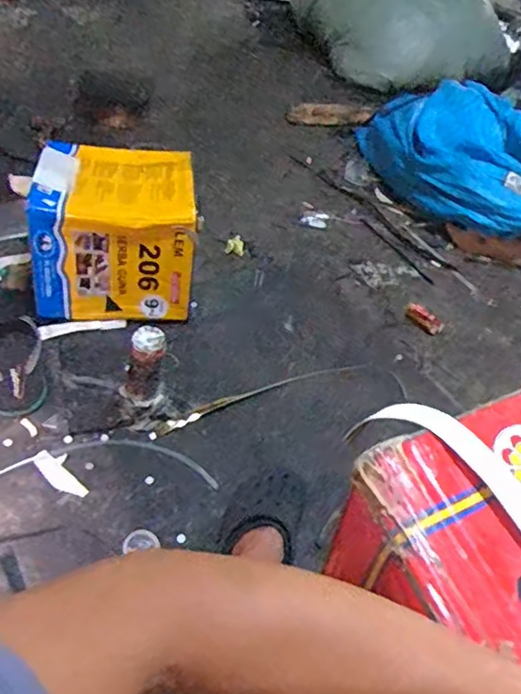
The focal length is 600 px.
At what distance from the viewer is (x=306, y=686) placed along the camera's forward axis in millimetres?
305

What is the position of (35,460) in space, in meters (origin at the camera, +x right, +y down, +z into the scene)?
(-0.316, 0.158, 0.860)

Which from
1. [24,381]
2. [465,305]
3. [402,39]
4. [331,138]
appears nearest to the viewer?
[24,381]

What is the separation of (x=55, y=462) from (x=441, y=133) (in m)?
1.073

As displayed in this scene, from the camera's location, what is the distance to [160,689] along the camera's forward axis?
0.298 metres

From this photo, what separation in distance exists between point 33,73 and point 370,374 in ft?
5.033

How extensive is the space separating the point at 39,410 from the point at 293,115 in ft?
3.893

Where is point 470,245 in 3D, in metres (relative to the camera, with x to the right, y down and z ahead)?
(0.486, -0.236, 1.359)

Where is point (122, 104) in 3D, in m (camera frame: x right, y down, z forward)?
(-0.404, -0.712, 1.709)

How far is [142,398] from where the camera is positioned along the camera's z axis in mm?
897

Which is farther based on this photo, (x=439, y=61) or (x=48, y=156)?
(x=439, y=61)

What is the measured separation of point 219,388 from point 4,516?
0.403 m

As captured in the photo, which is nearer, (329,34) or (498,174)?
(498,174)

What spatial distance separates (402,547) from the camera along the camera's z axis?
39.3 cm

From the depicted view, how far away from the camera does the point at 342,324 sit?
1151 mm

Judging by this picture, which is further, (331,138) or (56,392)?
(331,138)

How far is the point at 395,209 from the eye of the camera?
4.720 ft

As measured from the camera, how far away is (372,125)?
157.7cm

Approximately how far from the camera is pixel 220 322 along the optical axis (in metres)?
1.129

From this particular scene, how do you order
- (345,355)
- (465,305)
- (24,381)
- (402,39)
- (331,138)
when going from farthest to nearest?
(402,39)
(331,138)
(465,305)
(345,355)
(24,381)

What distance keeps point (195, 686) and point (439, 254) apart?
121.7 centimetres

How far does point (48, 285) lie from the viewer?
96.4 cm

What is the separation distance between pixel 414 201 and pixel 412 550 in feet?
3.805
